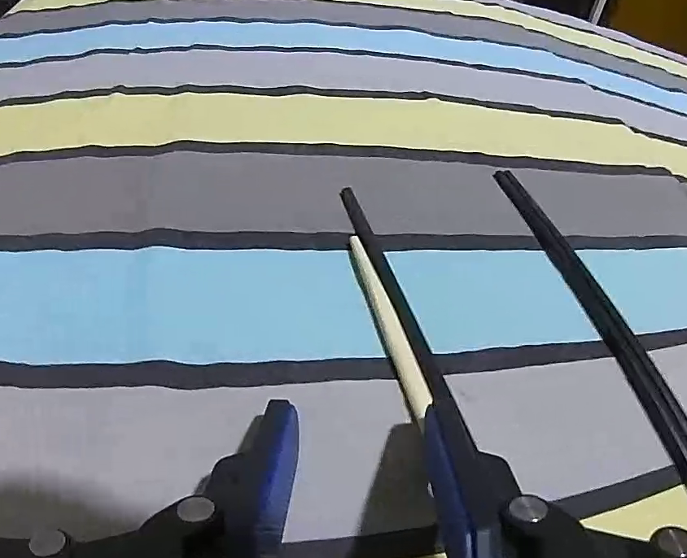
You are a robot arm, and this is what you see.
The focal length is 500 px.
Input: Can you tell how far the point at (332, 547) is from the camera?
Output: Around 10.7 centimeters.
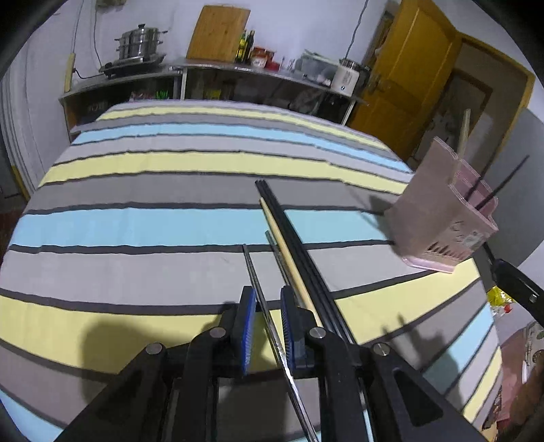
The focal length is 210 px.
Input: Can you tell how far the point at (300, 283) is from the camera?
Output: Around 16.2 centimeters.
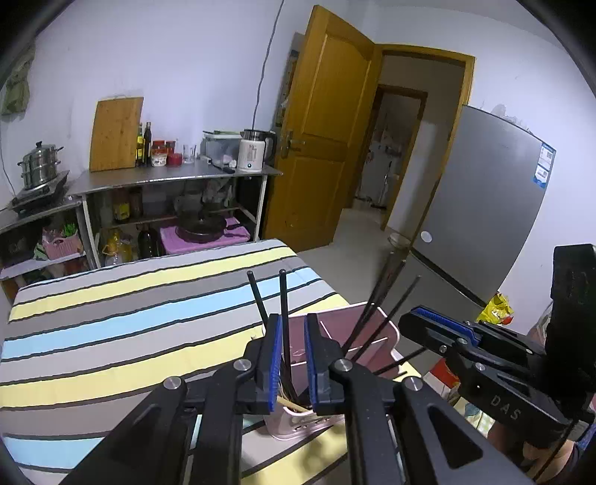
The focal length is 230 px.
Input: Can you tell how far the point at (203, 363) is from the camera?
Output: Around 28.9 centimeters.
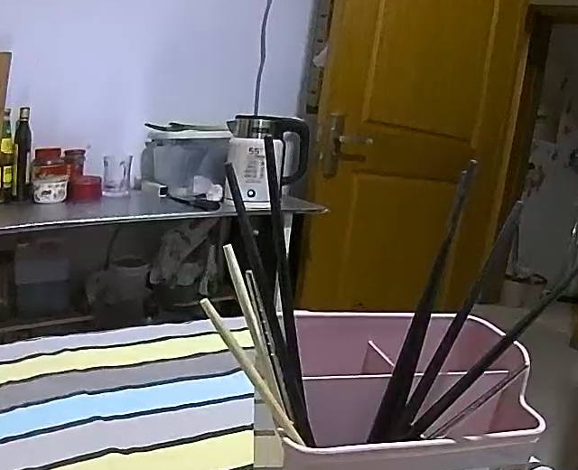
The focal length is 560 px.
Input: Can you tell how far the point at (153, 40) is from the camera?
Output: Around 160.7 centimeters.
